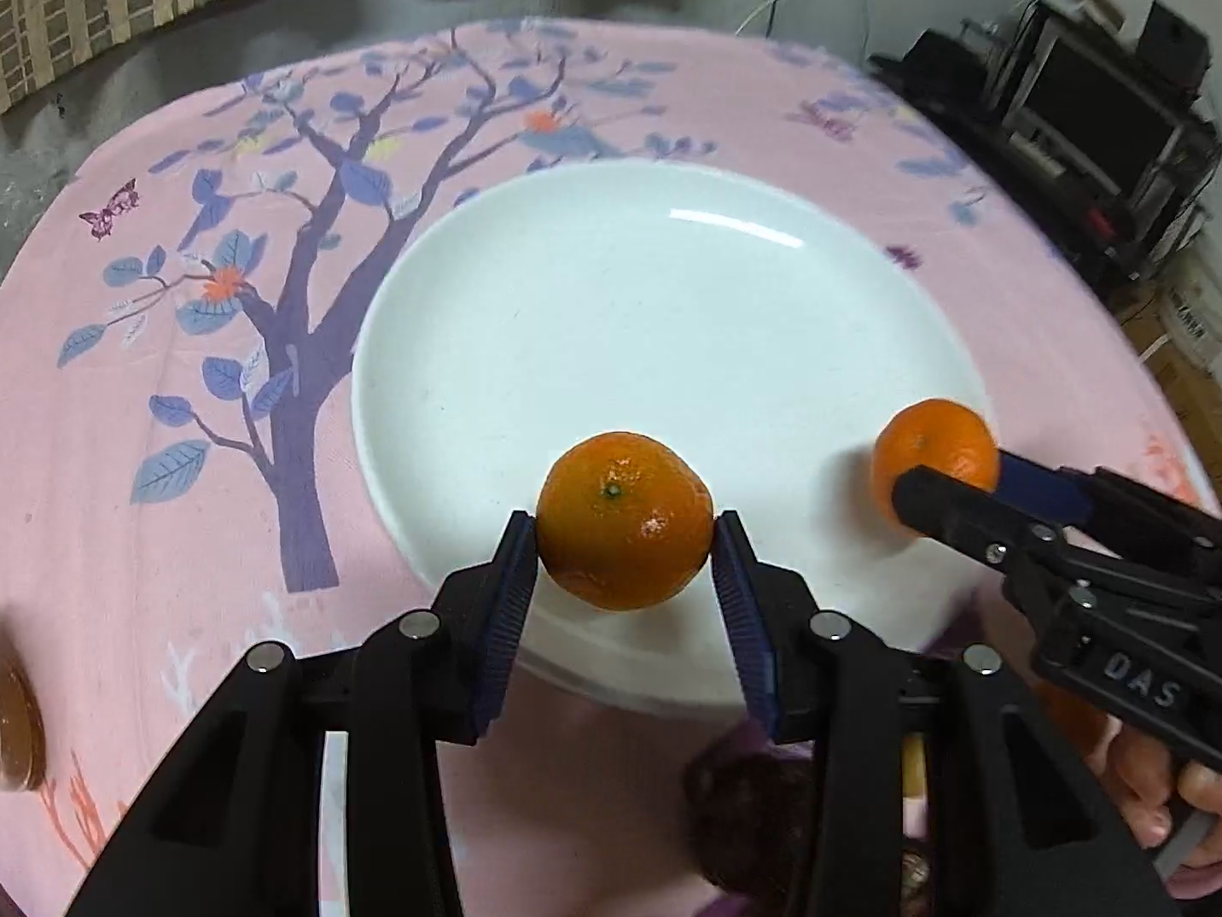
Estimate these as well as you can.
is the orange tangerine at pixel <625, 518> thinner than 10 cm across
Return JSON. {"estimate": true}
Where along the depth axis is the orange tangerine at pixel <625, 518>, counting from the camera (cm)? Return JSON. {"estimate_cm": 11.1}
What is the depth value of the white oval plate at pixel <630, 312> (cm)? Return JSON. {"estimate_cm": 23.1}
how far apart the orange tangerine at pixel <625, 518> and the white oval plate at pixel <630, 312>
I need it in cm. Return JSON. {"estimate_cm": 13.5}
